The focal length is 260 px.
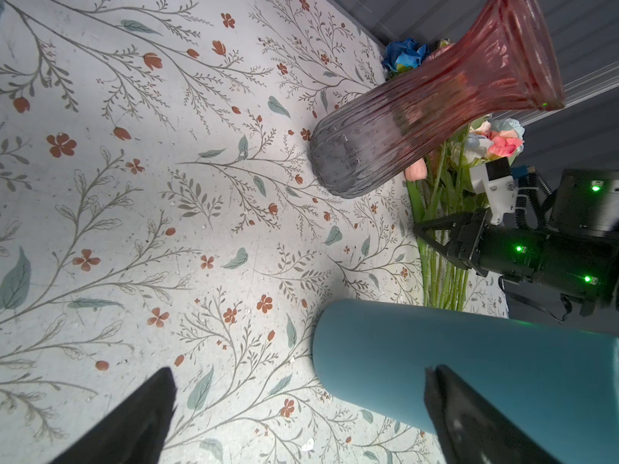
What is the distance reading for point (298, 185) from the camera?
0.309 metres

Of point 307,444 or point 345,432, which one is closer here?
point 307,444

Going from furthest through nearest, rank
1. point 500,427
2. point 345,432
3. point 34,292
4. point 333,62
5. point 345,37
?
1. point 345,37
2. point 333,62
3. point 345,432
4. point 34,292
5. point 500,427

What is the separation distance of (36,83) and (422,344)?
32.6cm

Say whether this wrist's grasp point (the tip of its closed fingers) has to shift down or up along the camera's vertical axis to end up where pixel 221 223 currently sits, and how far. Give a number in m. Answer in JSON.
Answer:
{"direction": "up", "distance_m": 0.058}

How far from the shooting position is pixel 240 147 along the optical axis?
270 mm

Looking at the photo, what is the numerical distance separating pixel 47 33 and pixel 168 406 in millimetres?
263

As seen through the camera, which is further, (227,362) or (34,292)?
(227,362)

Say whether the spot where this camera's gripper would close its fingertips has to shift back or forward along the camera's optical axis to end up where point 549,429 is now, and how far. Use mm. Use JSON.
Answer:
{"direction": "forward", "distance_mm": 42}

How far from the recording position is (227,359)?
0.226m

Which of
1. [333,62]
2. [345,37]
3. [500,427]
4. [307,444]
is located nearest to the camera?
[500,427]

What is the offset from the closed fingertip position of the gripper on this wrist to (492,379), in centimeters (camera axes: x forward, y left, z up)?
(6.1, -11.0, -2.9)

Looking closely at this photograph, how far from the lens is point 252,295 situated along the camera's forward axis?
0.250m

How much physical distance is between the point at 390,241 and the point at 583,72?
2.091ft

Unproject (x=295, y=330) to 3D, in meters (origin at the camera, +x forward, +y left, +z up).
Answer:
(0.272, 0.015, -0.097)

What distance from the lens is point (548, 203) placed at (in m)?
0.313

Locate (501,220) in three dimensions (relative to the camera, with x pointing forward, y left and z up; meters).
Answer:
(0.368, -0.265, 0.015)

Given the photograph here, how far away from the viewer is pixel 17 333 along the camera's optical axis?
0.153m

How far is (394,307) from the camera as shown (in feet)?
0.786

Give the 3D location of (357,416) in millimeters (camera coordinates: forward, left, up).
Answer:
(303, -55, -199)

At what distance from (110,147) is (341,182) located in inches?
8.76

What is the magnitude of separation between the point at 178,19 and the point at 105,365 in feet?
0.961

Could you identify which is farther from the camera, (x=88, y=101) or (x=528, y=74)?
(x=88, y=101)

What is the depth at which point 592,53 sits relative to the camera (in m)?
0.559

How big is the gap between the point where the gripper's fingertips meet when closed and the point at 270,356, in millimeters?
172

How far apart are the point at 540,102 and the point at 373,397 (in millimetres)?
239

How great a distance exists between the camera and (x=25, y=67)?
0.581 feet
